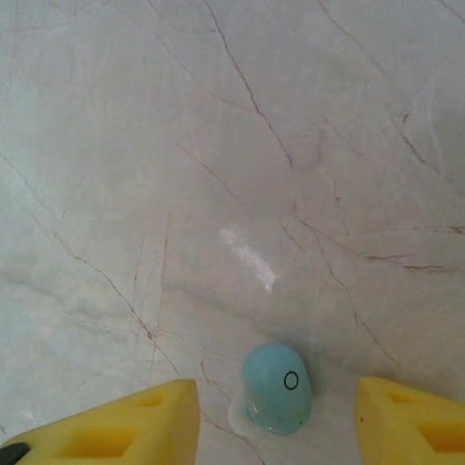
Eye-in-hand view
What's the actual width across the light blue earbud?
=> Approx. 16 millimetres.
